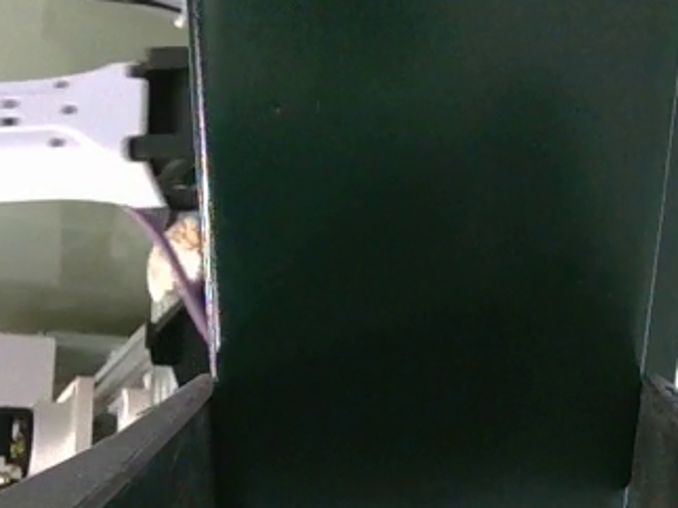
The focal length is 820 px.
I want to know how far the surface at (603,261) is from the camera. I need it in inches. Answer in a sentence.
The surface at (603,261) is at a depth of 4.9 in.
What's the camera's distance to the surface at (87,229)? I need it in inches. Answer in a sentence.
Seen from the camera, the surface at (87,229) lies at a depth of 89.0 in.
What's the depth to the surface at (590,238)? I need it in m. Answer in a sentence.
From the lens, the surface at (590,238) is about 0.123 m away.
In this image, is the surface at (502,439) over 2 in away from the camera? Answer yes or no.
Yes.
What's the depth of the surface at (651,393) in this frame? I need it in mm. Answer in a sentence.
The surface at (651,393) lies at roughly 125 mm from the camera.
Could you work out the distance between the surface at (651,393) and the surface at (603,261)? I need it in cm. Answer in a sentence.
The straight-line distance between the surface at (651,393) and the surface at (603,261) is 2.3 cm.
